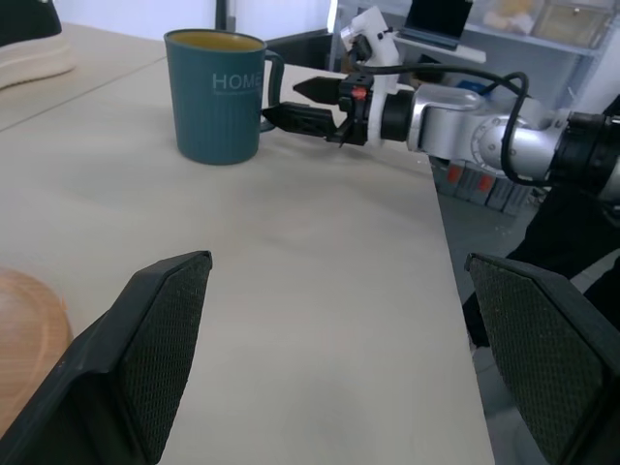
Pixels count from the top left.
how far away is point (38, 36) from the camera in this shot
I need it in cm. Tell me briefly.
Approximately 44 centimeters.
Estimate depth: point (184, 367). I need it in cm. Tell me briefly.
Maybe 8 centimeters.
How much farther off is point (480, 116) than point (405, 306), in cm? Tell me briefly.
Around 8 centimeters deeper.
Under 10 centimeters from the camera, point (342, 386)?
No
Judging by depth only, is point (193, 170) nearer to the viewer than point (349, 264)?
No
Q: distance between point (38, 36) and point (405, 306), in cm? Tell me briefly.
Close to 50 centimeters.
